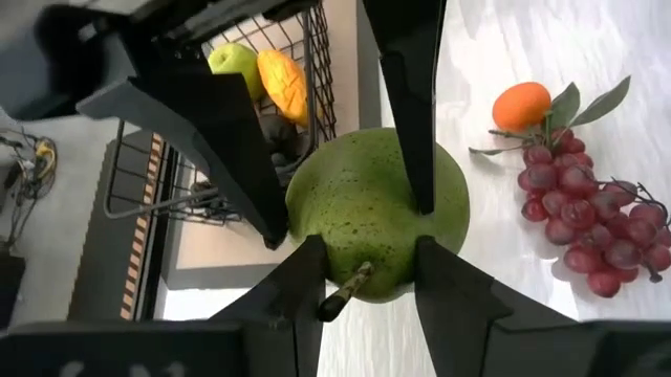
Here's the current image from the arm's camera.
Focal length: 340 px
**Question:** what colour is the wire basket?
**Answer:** black

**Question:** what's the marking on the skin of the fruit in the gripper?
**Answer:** small dark speckles

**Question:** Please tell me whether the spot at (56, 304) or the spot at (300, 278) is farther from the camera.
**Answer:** spot at (56, 304)

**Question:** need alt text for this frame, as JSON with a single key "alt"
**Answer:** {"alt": "Black gripper holding a green fruit by a wire basket, with grapes and an orange fruit on a white surface"}

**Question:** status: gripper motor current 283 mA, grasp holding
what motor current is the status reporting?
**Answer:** 283 mA

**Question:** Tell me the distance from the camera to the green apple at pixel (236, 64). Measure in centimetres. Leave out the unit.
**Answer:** 40

